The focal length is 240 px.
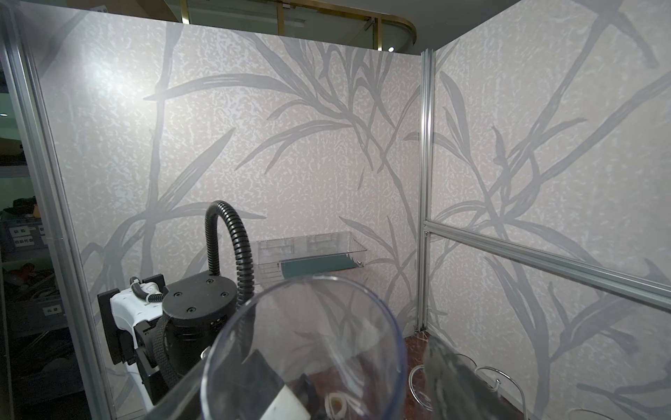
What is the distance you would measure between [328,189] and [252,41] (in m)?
0.429

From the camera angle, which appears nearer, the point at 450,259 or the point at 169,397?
the point at 169,397

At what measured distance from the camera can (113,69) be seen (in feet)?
1.756

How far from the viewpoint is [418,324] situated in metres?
0.953

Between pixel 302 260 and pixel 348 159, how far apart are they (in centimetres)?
33.9

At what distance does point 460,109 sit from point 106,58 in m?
0.925

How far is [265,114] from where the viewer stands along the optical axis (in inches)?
25.92

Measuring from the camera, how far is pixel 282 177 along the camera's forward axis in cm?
70.2

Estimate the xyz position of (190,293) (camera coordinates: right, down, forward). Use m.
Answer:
(-0.117, 0.066, 0.203)

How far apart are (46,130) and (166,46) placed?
0.306m

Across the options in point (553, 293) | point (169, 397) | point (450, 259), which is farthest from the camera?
point (450, 259)

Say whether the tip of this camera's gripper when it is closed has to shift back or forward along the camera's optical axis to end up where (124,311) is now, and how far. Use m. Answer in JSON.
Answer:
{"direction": "forward", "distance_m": 0.236}

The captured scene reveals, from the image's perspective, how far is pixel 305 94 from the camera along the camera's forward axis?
0.688 meters

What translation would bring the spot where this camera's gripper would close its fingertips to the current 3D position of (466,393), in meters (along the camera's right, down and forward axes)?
(0.040, -0.003, -0.029)

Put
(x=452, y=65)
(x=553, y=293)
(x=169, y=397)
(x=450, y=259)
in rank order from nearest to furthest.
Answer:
(x=169, y=397) < (x=553, y=293) < (x=452, y=65) < (x=450, y=259)

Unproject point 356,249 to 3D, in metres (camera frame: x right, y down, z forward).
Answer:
(0.105, 0.123, 0.825)

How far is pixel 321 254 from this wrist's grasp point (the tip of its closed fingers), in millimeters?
693

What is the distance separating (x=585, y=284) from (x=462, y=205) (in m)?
0.321

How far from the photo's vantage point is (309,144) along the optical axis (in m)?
0.714

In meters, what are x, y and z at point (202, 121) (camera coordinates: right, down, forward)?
(-0.322, -0.218, 0.609)

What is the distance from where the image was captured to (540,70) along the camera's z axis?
53.1cm

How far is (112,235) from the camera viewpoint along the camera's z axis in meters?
0.580

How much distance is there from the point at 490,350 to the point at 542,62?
28.64 inches

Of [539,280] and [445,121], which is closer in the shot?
[539,280]

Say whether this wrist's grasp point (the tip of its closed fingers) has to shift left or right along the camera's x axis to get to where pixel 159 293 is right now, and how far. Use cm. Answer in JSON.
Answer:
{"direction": "left", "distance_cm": 24.6}

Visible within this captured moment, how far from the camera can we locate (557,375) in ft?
1.838
